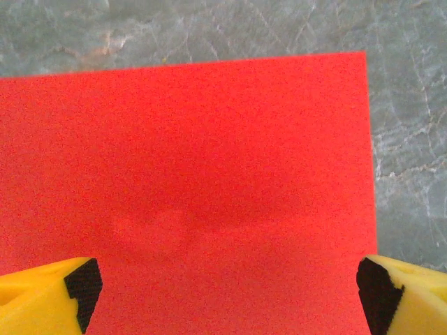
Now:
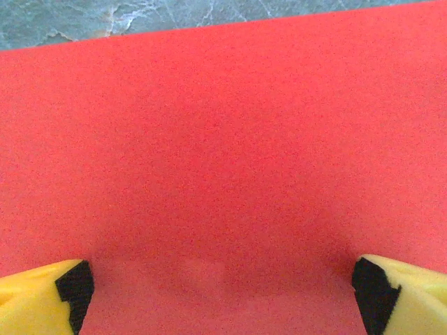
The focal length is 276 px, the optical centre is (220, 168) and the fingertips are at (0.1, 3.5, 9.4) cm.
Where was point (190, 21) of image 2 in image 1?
[170, 45]
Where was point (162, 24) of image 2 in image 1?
[148, 46]
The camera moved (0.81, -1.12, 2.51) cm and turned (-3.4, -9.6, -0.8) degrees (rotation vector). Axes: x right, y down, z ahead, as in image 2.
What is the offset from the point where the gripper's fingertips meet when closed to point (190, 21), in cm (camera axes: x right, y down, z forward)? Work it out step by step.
Match in image 1: (170, 45)
Lens distortion: small
With the camera's turn undone = (170, 45) rotated by (3.4, 9.6, 0.8) degrees = (218, 27)
Parallax in x = 218 - 190 = 28 px
Pixels from centre = 218 - 220 = -2 px
Depth = (focal length · move right - pixels from centre · move ahead) / parallax = (276 · 0.81 - (-2) · 2.51) / 28 = (223.56 - (-5.02)) / 28 = 228.58 / 28 = 8.2 cm
Right of the camera = (x - centre x) · depth / focal length = (190 - 220) · 8.2 / 276 = -0.9 cm
Down from the camera = (y - centre y) · depth / focal length = (21 - 168) · 8.2 / 276 = -4.4 cm
Offset = (right, down, depth) - fingertips = (-0.9, -4.4, 8.2) - (0.1, 3.5, 9.4) = (-1.0, -7.9, -1.2) cm
If I closed now, would that point be between the fingertips? no
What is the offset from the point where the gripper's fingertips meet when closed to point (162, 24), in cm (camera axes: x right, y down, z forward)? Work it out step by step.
Match in image 1: (148, 46)
Lens distortion: small
With the camera's turn undone = (148, 46) rotated by (3.4, 9.6, 0.8) degrees = (196, 29)
Parallax in x = 196 - 162 = 34 px
Pixels from centre = 196 - 220 = -24 px
Depth = (focal length · move right - pixels from centre · move ahead) / parallax = (276 · 0.81 - (-24) · 2.51) / 34 = (223.56 - (-60.24)) / 34 = 283.8 / 34 = 8.3 cm
Right of the camera = (x - centre x) · depth / focal length = (162 - 220) · 8.3 / 276 = -1.7 cm
Down from the camera = (y - centre y) · depth / focal length = (24 - 168) · 8.3 / 276 = -4.3 cm
Offset = (right, down, depth) - fingertips = (-1.7, -4.3, 8.3) - (0.1, 3.5, 9.4) = (-1.8, -7.8, -1.1) cm
If I closed now, would that point be between the fingertips? no
